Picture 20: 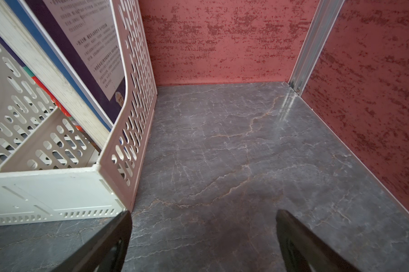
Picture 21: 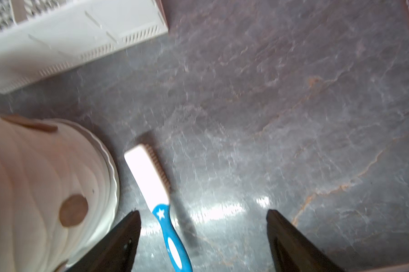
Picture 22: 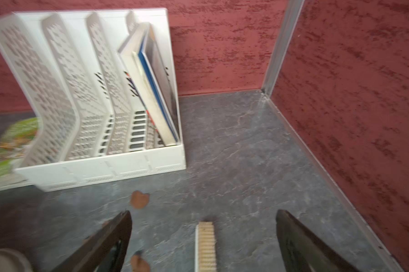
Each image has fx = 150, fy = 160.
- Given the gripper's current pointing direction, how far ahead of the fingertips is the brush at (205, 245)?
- 3.7 in
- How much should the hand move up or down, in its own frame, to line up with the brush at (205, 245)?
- down by 7.6 in
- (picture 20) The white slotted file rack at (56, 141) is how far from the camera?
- 7.7 in
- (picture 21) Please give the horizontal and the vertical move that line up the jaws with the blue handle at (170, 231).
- left by 1.7 in, down by 4.5 in
